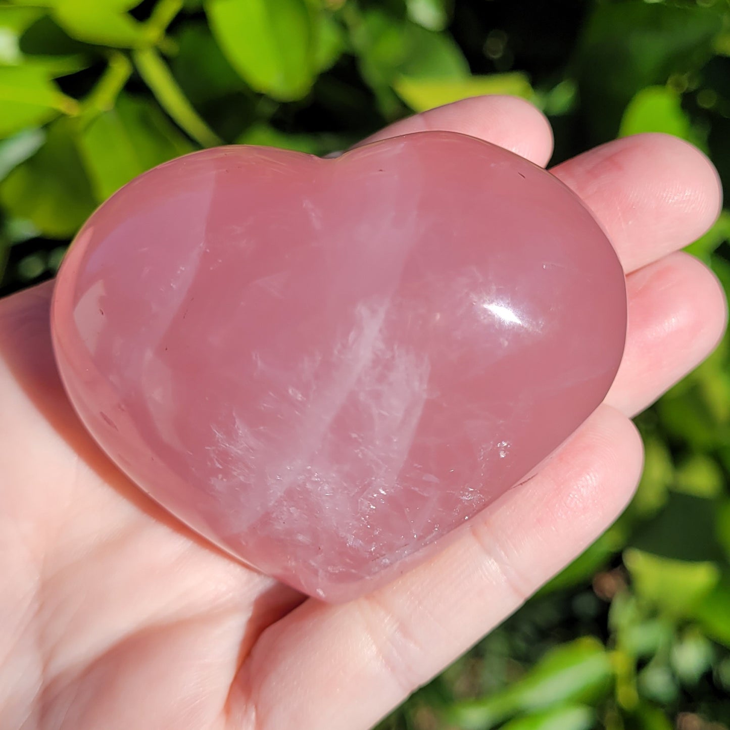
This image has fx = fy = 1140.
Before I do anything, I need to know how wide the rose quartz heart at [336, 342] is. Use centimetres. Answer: 8.1
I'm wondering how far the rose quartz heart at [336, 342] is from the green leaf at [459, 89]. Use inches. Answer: 2.4
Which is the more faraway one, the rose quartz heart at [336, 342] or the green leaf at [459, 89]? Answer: green leaf
